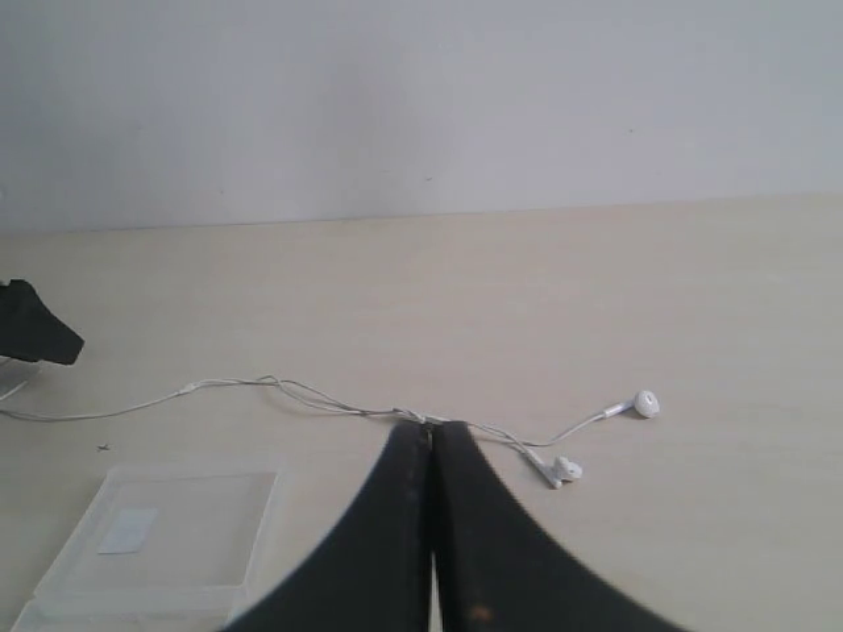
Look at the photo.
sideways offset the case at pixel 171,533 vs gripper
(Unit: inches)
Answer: left 5.5 inches
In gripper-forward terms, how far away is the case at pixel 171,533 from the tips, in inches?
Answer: 7.9 inches
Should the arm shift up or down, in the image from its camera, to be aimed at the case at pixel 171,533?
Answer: down
